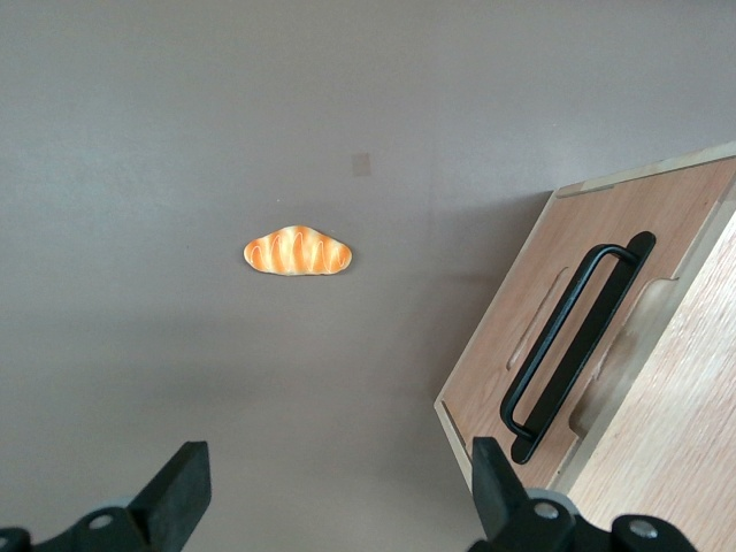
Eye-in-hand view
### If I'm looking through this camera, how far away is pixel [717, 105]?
0.584 m

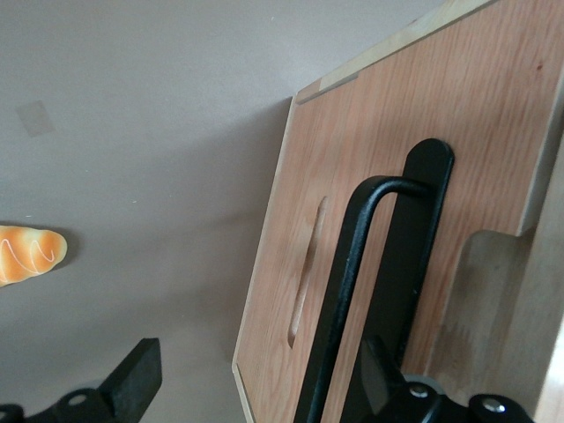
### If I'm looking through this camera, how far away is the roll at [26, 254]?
0.309 m

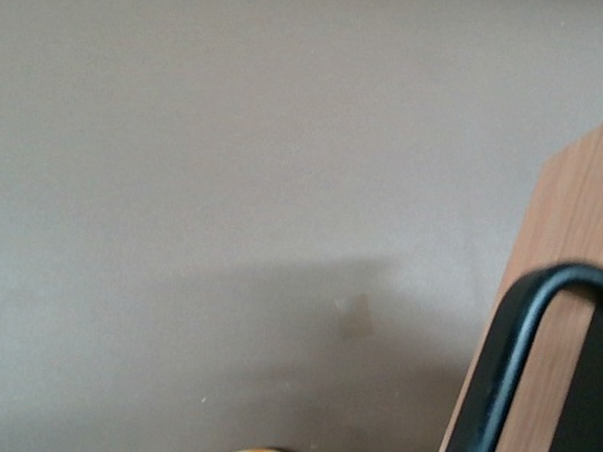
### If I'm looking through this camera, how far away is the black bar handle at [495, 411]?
0.111 m

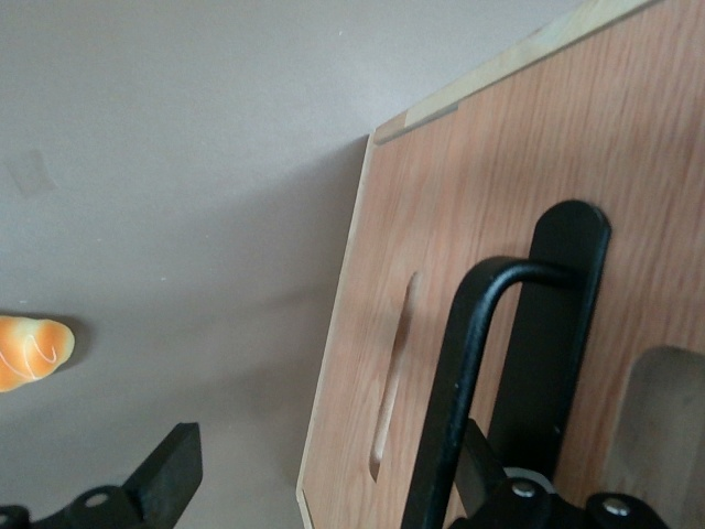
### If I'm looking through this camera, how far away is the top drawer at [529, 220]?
0.155 m

